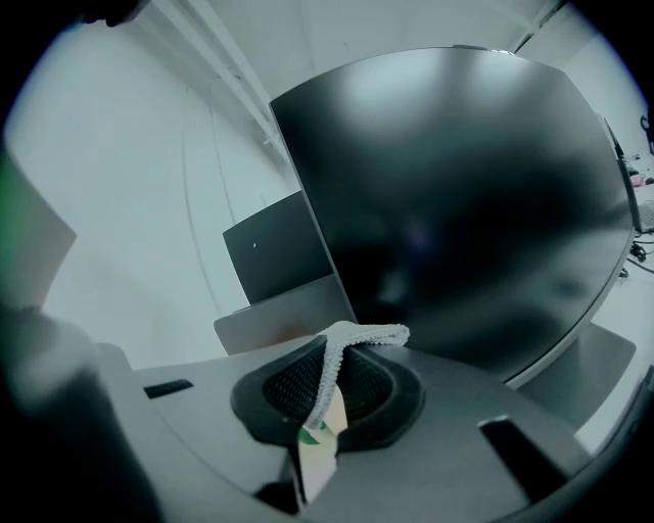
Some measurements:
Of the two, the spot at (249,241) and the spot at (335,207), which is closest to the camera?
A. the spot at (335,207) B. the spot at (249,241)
A. the spot at (335,207)
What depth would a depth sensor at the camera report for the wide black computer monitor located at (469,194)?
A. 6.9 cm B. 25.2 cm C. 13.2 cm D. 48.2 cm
A. 6.9 cm
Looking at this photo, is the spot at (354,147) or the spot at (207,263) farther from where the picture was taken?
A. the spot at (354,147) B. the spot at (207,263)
B. the spot at (207,263)
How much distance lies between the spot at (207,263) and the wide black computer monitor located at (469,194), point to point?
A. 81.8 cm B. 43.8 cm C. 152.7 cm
A. 81.8 cm
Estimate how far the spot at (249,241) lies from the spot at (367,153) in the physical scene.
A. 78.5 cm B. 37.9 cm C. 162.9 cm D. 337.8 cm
B. 37.9 cm
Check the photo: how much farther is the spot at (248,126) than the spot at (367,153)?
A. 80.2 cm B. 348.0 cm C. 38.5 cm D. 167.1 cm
D. 167.1 cm
